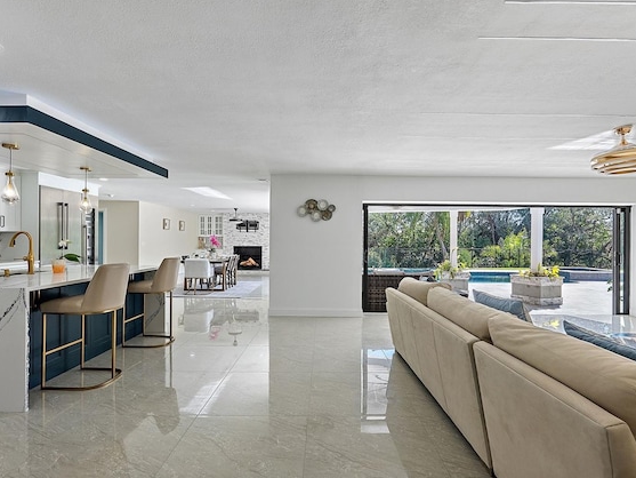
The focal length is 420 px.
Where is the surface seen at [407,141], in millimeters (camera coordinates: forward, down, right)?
(4425, -1030, 941)

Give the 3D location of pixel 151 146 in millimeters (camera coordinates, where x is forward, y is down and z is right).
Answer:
(4855, -1054, -1909)

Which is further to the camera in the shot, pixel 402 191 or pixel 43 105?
pixel 402 191

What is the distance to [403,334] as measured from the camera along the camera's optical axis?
3815mm

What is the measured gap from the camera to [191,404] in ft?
10.1

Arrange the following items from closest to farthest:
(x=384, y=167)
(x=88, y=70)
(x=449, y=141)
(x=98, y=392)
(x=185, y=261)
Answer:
(x=88, y=70) < (x=98, y=392) < (x=449, y=141) < (x=384, y=167) < (x=185, y=261)

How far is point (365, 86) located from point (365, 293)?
4647 mm

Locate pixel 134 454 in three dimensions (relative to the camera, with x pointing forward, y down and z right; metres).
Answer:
(2.38, 1.21, -1.03)

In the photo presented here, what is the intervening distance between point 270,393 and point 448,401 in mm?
1366

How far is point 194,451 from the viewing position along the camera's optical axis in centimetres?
242

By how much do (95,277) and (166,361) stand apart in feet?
3.96

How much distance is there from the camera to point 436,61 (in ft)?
8.16

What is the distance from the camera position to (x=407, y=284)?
4.10 metres

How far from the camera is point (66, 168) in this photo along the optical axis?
5383mm

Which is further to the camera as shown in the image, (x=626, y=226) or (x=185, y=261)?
(x=185, y=261)

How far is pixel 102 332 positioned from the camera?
4.53 m

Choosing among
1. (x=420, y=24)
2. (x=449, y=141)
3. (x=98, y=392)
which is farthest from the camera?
(x=449, y=141)

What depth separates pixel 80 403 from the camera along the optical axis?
312 cm

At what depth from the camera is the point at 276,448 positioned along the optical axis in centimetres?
244

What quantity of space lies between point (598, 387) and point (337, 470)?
4.55 feet

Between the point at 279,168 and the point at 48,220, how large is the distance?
3895 millimetres

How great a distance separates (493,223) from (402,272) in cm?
202

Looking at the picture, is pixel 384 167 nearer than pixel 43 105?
No
